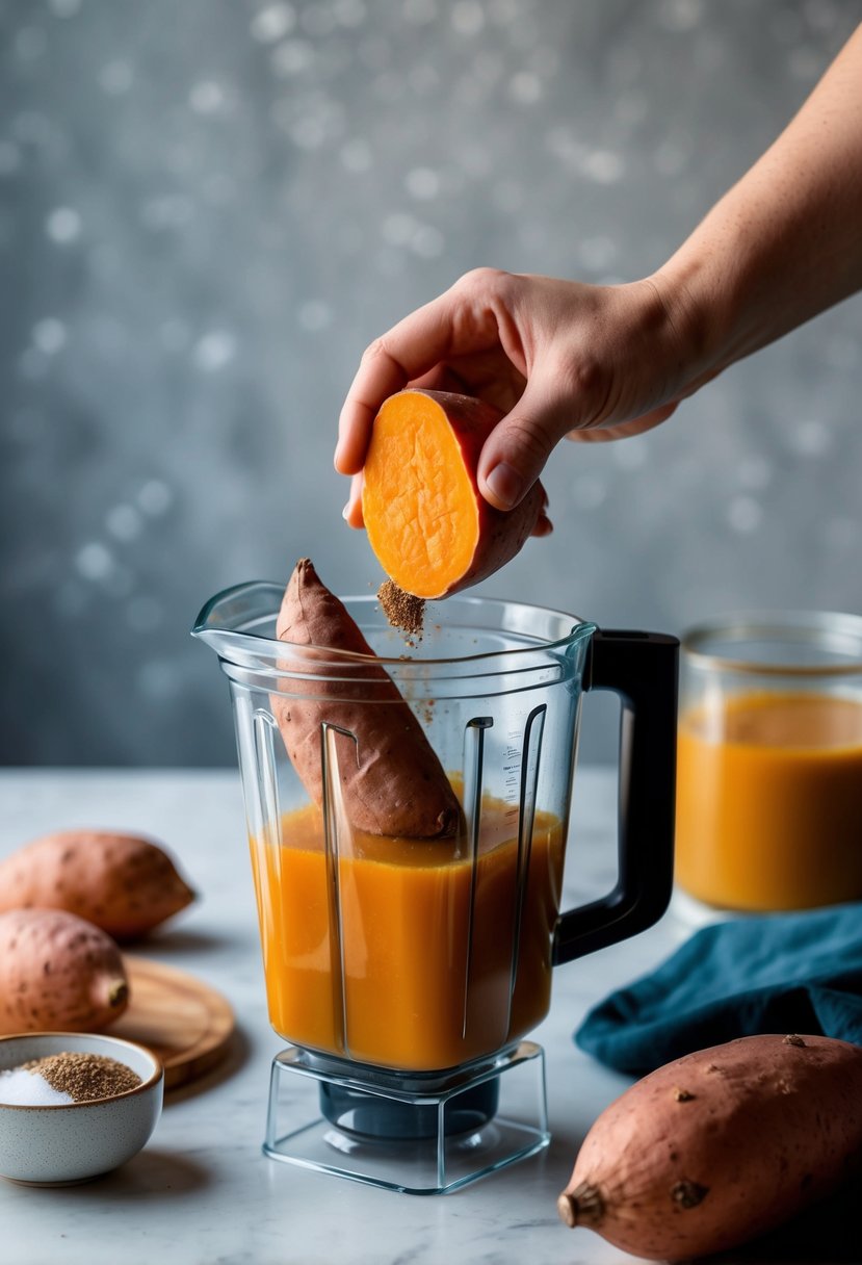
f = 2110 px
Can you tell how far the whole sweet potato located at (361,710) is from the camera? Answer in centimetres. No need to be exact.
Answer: About 78 centimetres.
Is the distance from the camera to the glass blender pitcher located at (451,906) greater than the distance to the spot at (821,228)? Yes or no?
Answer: No.
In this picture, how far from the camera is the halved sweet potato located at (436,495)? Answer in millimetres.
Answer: About 829 millimetres.
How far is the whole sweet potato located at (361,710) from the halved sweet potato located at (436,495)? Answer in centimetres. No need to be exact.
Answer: About 10 centimetres.
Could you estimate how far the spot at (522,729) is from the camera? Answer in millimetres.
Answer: About 812 millimetres.
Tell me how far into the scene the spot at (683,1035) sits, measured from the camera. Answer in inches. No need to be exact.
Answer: About 35 inches.
